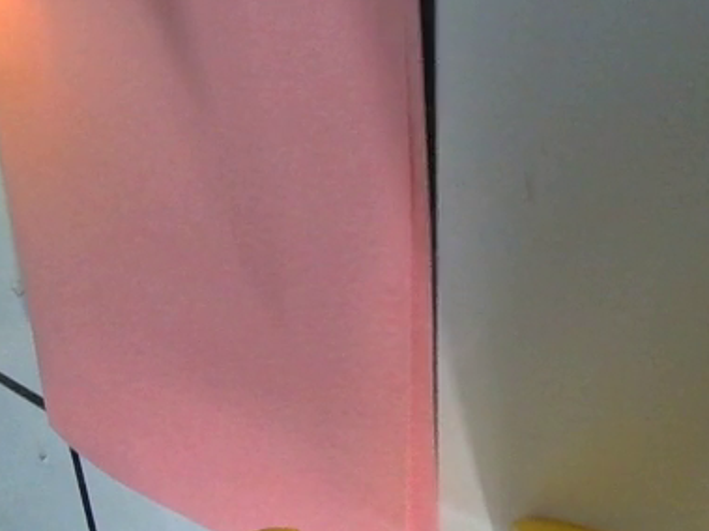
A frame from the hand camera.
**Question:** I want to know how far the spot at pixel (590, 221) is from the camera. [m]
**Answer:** 0.07 m.

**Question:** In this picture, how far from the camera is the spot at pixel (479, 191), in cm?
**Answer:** 8 cm.

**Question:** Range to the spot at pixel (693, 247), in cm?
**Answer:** 7 cm.

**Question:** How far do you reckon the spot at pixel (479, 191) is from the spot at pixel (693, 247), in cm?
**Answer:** 2 cm.

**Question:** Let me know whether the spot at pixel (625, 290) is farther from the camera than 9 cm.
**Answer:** No.

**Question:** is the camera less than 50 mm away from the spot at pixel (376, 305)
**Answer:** No.

